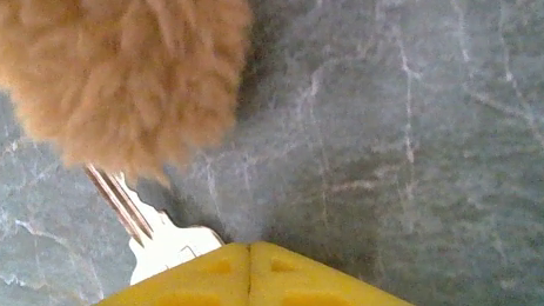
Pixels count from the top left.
lateral gap from the fingertips to the silver key at [148, 231] - 26 mm to the left.
the silver key at [148, 231] axial distance ahead of gripper - 16 mm.
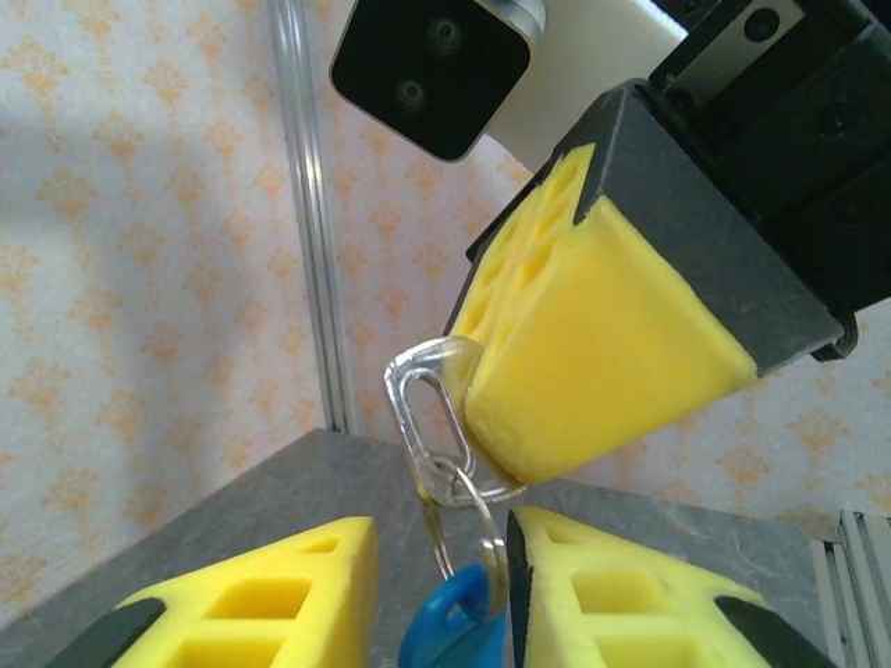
lateral gap from the fingertips to the blue-headed key at [451, 625] - 1 mm to the right.
